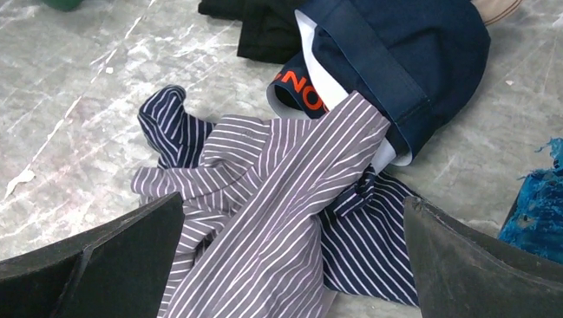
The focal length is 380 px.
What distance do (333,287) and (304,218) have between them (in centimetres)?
6.6

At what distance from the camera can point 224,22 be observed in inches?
14.43

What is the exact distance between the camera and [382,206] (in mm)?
276

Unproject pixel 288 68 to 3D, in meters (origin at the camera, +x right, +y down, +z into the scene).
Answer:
(0.006, -0.073, 0.304)

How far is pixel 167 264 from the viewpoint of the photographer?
139 mm

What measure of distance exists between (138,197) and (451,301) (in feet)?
0.986

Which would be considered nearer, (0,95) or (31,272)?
(31,272)

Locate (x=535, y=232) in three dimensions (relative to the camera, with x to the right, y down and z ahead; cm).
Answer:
(13.4, 3.9, 19.0)

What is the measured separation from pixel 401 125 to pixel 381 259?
9.8cm

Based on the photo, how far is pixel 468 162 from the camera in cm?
30.2

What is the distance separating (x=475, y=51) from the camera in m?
0.269

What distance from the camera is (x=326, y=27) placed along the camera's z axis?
27.5cm

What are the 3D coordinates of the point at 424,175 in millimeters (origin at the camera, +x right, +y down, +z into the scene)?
(119, 14, 306)

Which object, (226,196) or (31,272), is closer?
(31,272)

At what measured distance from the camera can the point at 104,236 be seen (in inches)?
4.05

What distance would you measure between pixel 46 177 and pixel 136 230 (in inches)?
12.07

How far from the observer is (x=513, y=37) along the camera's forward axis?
1.038 ft

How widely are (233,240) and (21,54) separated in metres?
0.313

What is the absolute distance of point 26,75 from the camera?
1.284ft

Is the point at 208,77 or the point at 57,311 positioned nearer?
the point at 57,311

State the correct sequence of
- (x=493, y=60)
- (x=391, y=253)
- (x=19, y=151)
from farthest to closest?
1. (x=19, y=151)
2. (x=493, y=60)
3. (x=391, y=253)

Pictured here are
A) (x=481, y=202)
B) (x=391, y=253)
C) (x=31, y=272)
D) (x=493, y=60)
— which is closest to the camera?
(x=31, y=272)

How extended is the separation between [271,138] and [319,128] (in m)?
0.048
